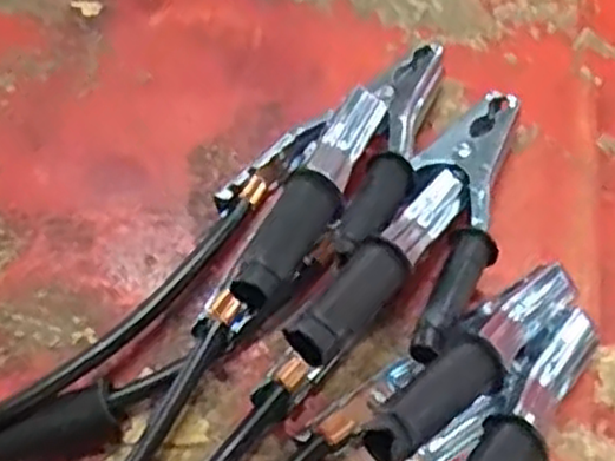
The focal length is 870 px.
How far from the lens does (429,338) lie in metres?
0.347

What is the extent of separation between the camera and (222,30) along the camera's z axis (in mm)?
461

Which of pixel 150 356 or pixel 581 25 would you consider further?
pixel 581 25

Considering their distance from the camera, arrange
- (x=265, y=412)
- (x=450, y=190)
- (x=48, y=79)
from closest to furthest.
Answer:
1. (x=265, y=412)
2. (x=450, y=190)
3. (x=48, y=79)

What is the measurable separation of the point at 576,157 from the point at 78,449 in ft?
0.896

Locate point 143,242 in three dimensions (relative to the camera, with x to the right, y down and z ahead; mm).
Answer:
(-76, 5, 398)

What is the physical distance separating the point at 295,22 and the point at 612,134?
17.2 cm

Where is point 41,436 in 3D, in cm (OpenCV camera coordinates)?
(-10.8, 8.4, 34.5)

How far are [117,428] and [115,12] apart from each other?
229mm

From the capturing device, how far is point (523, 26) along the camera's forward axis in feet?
1.568

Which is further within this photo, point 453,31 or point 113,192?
point 453,31

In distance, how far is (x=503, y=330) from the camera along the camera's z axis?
346 mm

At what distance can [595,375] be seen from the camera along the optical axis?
38.2cm

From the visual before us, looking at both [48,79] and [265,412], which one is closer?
[265,412]

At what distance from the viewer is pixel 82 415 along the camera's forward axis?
0.350m

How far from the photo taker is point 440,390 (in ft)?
0.992

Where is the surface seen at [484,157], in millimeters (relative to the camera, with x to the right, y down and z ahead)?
(82, -34, 408)

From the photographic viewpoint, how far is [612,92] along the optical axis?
1.503 ft

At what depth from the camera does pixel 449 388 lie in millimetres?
304

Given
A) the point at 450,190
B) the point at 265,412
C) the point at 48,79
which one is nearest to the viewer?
the point at 265,412

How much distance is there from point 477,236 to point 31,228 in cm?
20.4

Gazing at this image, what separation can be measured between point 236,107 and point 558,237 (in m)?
0.169

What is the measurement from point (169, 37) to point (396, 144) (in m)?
0.145
